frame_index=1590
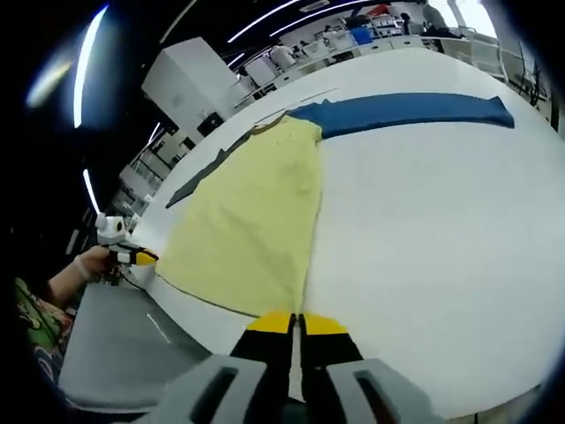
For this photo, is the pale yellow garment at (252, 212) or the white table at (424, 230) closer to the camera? It looks like the white table is nearer.
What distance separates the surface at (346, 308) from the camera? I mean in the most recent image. Its depth is about 10.5 centimetres.
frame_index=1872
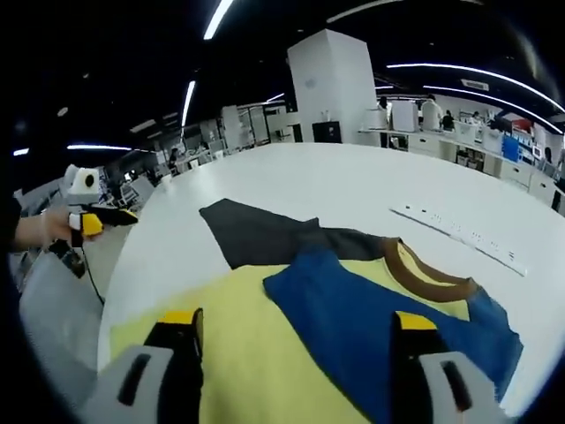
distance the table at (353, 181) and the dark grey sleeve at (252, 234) Estimated: 29.9 centimetres.
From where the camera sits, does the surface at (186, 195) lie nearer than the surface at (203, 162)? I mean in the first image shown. Yes
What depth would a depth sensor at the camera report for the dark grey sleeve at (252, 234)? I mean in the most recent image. Maybe 31.1 centimetres.
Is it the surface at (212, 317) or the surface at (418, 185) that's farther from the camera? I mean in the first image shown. The surface at (212, 317) lies farther out.
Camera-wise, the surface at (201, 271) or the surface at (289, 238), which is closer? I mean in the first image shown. Should be the surface at (289, 238).
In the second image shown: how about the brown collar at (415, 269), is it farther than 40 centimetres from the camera No
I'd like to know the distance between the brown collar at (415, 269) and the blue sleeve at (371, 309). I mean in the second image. Close to 7.4 centimetres.
